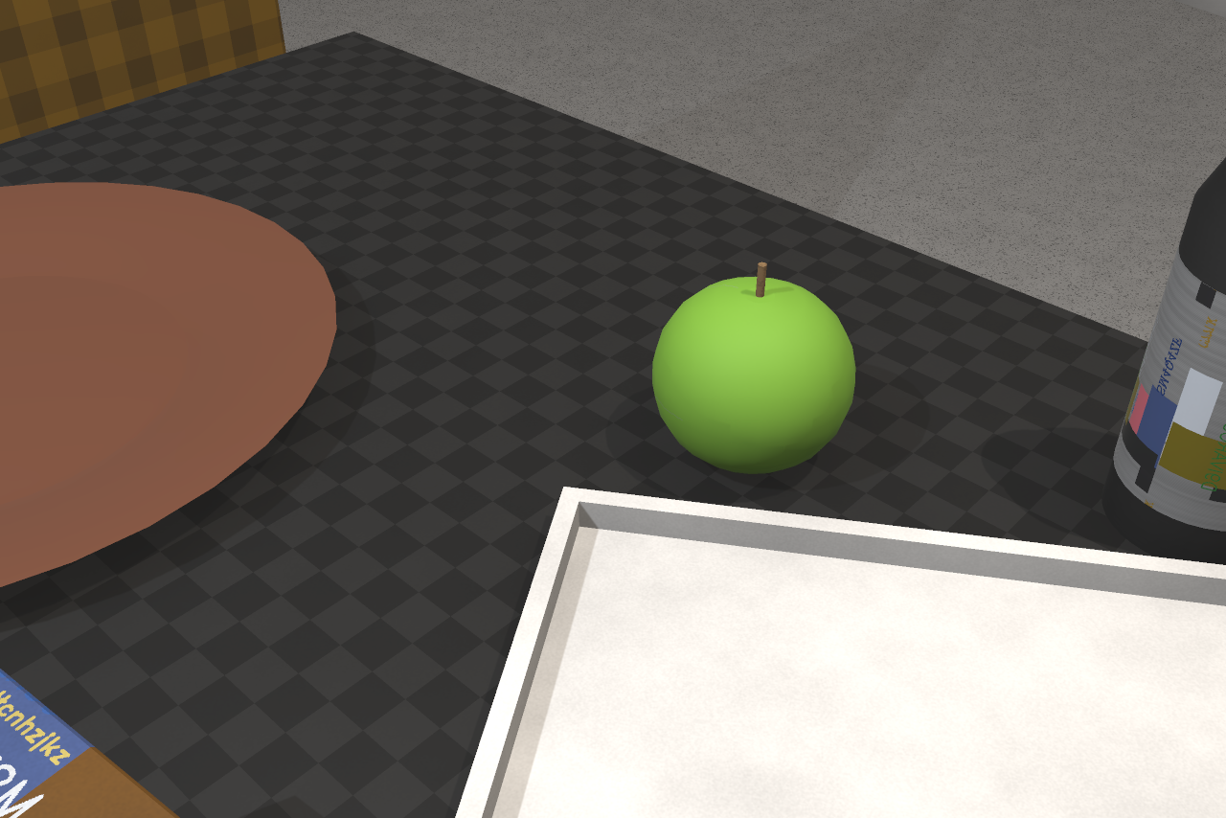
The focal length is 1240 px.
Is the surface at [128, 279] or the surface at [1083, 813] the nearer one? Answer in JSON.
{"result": "surface at [1083, 813]"}
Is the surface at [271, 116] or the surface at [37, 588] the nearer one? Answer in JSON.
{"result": "surface at [37, 588]"}
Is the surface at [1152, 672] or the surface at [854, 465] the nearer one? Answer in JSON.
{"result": "surface at [1152, 672]"}
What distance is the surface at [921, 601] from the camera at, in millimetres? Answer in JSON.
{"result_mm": 332}
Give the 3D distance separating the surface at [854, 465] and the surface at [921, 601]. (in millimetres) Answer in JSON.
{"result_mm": 62}
